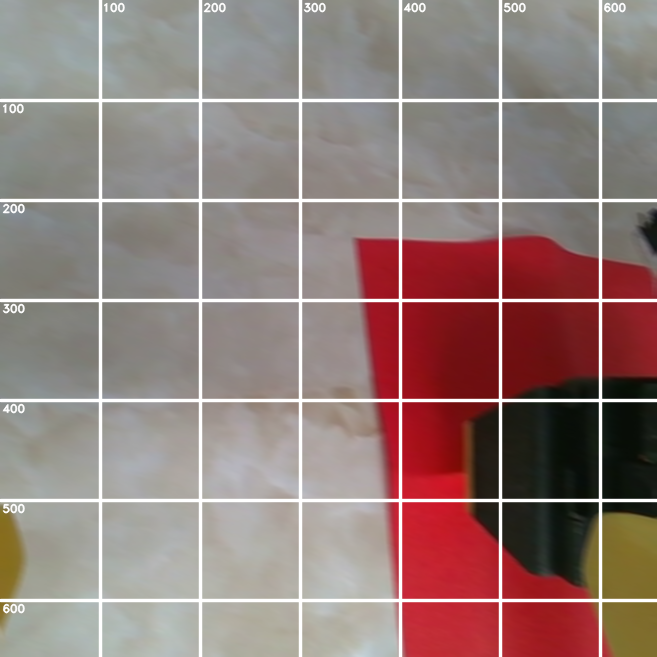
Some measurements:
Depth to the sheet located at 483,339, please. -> roughly 10.2 inches
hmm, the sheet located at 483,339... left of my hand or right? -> right
